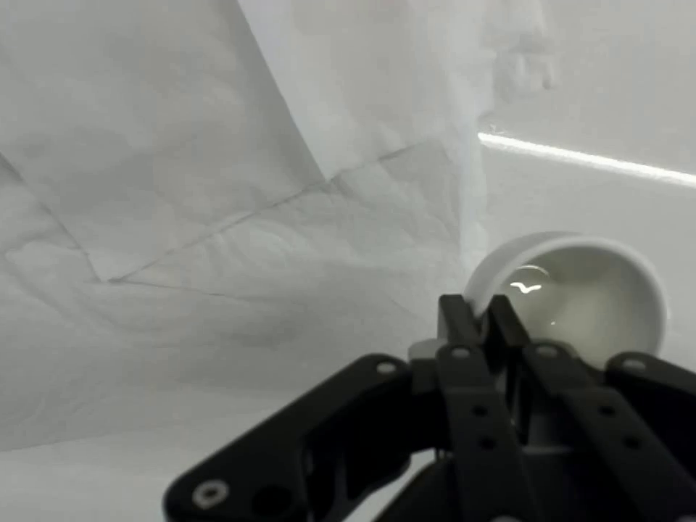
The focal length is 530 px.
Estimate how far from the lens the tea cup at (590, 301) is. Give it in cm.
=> 19.6 centimeters
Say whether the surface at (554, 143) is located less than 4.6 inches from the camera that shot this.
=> nope
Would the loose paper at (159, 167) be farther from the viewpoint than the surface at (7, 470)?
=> nope
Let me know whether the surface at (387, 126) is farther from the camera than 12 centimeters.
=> yep
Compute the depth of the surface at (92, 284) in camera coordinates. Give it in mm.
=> 267 millimeters
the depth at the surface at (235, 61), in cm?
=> 22.9 centimeters
